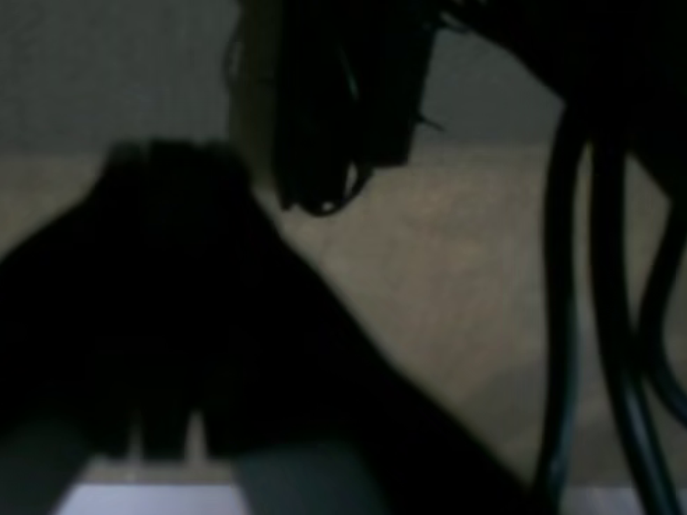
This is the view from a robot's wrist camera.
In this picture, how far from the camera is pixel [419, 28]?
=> approx. 629 mm
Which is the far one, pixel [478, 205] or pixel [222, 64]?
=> pixel [478, 205]
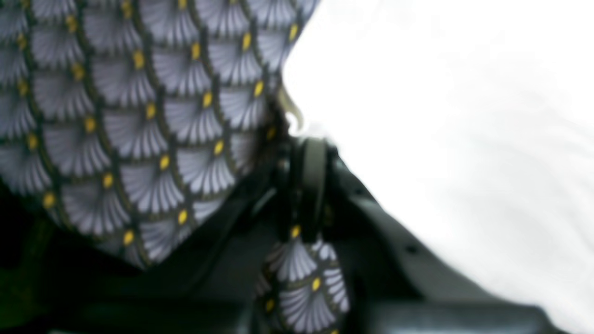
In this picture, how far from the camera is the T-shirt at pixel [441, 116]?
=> approx. 158 mm
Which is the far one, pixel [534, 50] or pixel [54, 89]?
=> pixel [534, 50]
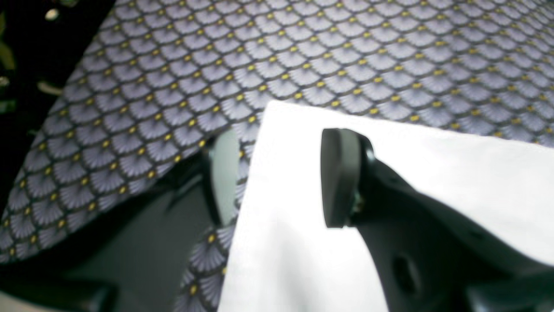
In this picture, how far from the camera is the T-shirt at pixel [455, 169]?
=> approx. 213 mm
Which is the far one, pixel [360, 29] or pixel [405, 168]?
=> pixel [360, 29]
